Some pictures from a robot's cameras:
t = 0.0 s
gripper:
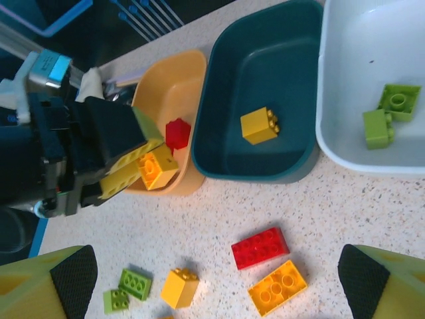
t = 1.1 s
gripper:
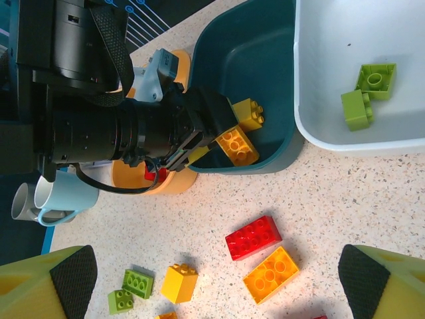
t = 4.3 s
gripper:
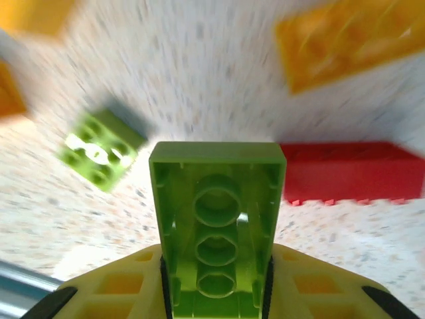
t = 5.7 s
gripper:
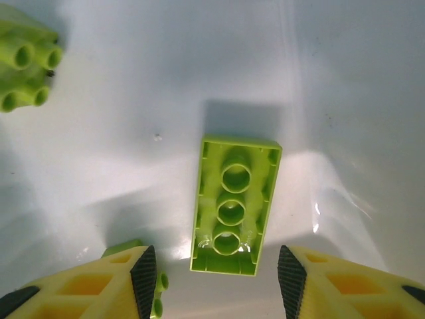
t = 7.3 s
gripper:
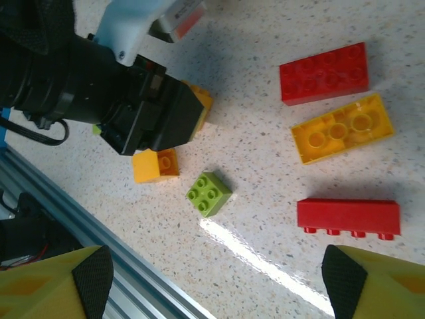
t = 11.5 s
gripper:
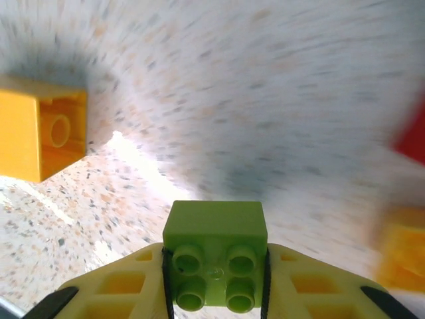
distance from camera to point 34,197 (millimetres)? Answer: 133 mm or so.
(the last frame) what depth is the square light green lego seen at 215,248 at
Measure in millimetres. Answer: Looks like 81 mm.
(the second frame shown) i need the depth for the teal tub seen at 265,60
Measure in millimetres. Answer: Roughly 392 mm.
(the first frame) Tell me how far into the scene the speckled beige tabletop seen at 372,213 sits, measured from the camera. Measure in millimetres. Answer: Estimated at 270 mm.
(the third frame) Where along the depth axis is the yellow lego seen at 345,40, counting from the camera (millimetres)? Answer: Approximately 106 mm.
